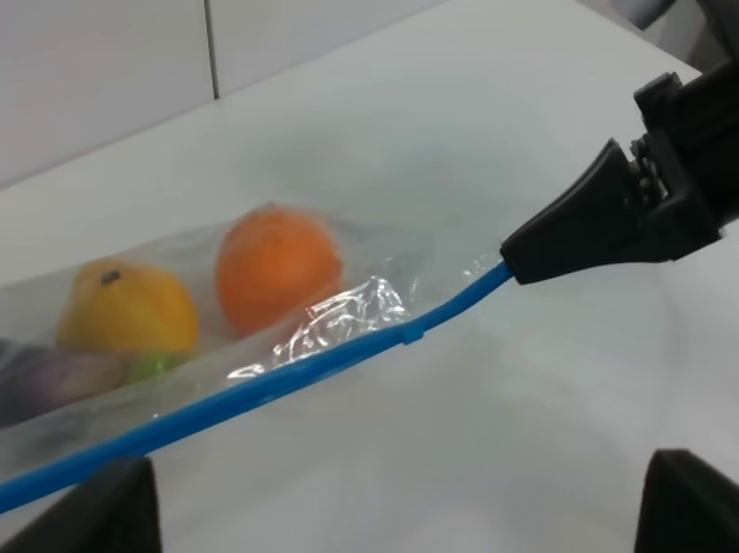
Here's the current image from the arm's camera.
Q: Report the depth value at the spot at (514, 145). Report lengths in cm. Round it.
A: 67
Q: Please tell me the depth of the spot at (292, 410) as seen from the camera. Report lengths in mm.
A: 489
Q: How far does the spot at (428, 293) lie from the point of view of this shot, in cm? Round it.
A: 56
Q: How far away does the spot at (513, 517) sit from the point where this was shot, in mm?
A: 450
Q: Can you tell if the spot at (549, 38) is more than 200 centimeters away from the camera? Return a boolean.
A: false
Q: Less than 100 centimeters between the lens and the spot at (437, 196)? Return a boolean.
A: true
